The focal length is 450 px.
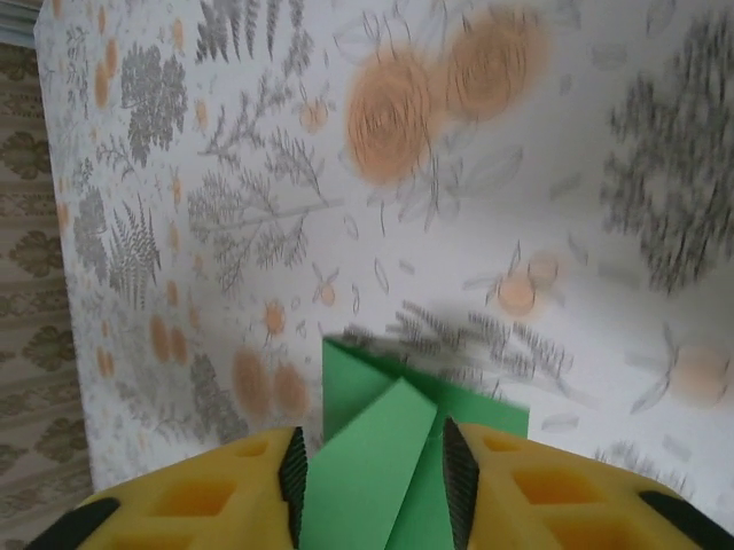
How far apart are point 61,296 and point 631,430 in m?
0.757

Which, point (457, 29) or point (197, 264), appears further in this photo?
point (197, 264)

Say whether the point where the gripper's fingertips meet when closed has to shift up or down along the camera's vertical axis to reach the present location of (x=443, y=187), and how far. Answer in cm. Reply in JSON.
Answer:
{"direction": "up", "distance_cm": 6.4}

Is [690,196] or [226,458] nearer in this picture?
[226,458]

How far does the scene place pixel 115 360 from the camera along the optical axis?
475mm

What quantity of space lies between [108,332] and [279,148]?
382 millimetres

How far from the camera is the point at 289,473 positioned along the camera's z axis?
0.083 meters

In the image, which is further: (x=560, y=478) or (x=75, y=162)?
(x=75, y=162)

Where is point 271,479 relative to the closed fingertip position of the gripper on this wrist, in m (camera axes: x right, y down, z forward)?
(-0.017, -0.004, -0.024)

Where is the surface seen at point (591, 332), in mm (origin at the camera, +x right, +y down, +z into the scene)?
(59, 15, 118)

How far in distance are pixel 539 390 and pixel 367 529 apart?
0.087m

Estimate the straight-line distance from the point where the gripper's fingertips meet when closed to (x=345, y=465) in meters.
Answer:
0.075

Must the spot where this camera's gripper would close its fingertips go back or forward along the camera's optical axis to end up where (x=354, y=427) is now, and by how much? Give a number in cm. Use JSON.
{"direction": "forward", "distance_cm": 6.1}

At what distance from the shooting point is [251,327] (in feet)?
0.820

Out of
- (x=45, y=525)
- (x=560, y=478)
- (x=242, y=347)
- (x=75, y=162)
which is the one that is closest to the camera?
(x=560, y=478)

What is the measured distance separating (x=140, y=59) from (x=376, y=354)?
29.5cm

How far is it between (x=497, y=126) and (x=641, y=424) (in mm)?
89

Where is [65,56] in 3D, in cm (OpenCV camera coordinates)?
(-33.2, -23.8, 48.3)

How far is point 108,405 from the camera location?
0.519 meters

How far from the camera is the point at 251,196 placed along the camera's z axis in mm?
234

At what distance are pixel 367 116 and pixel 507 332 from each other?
0.094 metres

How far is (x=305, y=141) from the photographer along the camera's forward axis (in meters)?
0.196

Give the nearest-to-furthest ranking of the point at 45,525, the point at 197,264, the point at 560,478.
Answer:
the point at 560,478 < the point at 197,264 < the point at 45,525

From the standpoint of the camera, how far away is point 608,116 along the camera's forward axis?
10.9 cm

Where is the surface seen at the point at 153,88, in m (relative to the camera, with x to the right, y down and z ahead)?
(-0.155, -0.132, 0.316)

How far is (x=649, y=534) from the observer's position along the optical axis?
2.15 inches

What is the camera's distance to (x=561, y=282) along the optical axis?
12.2 centimetres
